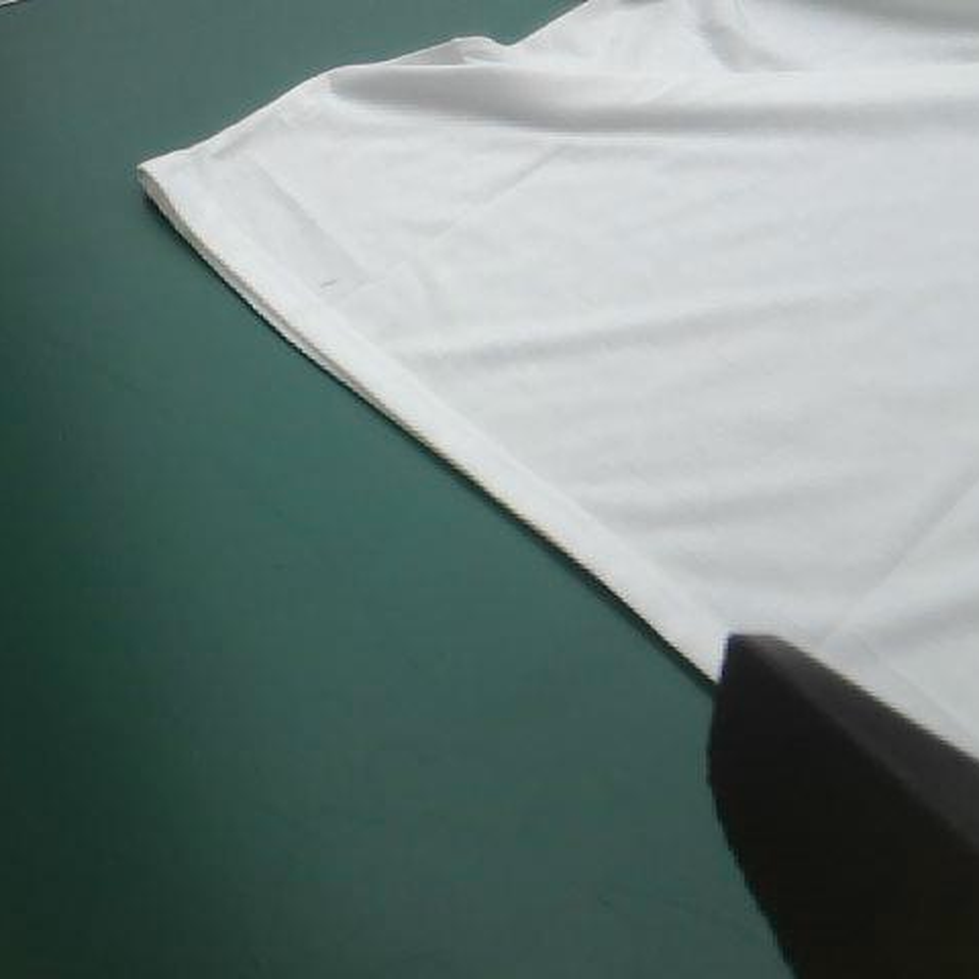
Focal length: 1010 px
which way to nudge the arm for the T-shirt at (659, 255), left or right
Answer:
right
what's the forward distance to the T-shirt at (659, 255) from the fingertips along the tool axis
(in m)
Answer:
0.375m
